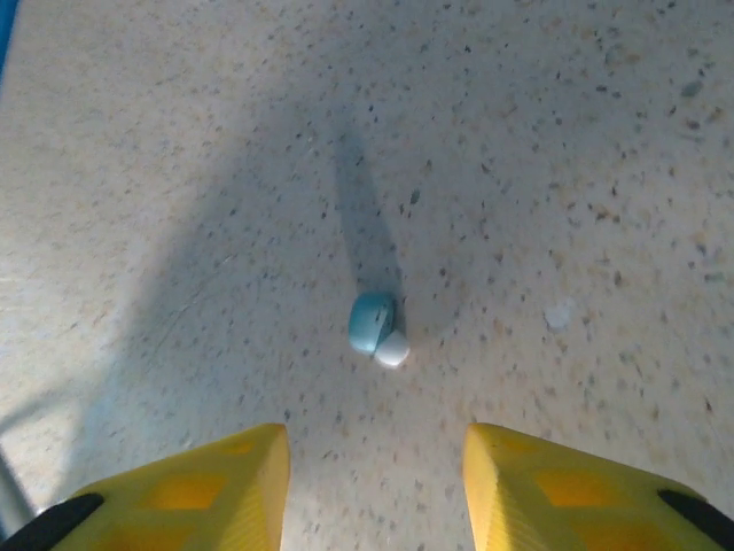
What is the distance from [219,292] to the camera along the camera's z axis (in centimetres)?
21.7

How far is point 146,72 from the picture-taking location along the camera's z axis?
0.256 m

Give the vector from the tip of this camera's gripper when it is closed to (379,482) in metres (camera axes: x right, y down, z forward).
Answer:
(0.002, 0.041, 0.074)

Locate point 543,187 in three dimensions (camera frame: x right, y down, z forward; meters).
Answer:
(0.055, -0.029, 0.140)

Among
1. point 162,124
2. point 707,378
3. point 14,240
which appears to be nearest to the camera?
point 707,378

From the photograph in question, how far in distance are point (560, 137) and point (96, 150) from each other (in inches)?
10.84

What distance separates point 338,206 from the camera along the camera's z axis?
0.595 ft

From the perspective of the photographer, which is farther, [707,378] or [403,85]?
[403,85]

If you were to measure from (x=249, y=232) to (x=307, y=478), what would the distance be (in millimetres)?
110

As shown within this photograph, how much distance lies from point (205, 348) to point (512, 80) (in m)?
0.177

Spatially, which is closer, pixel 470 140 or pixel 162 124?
pixel 470 140

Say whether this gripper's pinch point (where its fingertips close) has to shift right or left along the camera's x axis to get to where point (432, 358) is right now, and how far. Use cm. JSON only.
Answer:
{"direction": "right", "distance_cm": 2.1}

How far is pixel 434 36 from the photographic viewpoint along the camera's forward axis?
0.531ft

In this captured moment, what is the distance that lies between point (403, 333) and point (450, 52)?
102 mm

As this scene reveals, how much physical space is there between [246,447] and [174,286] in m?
0.177

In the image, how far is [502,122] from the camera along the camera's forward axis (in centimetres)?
14.8

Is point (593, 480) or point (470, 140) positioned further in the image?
point (470, 140)

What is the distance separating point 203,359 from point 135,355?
5.8 centimetres

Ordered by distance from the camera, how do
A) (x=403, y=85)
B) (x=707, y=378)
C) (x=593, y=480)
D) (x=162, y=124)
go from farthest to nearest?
(x=162, y=124) > (x=403, y=85) > (x=707, y=378) > (x=593, y=480)

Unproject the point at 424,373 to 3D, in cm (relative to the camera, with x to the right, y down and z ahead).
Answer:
(2.0, 3.3, 15.9)

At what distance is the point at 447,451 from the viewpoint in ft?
0.504

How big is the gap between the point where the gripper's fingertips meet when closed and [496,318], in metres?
0.071

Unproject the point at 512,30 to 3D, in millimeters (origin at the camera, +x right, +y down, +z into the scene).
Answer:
(47, -83, 147)

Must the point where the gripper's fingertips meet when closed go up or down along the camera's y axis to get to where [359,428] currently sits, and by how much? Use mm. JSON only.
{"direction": "down", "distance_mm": 22}

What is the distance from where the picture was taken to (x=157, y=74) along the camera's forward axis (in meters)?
0.251

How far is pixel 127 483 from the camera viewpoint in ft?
0.219

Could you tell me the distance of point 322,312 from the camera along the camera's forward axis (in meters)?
0.184
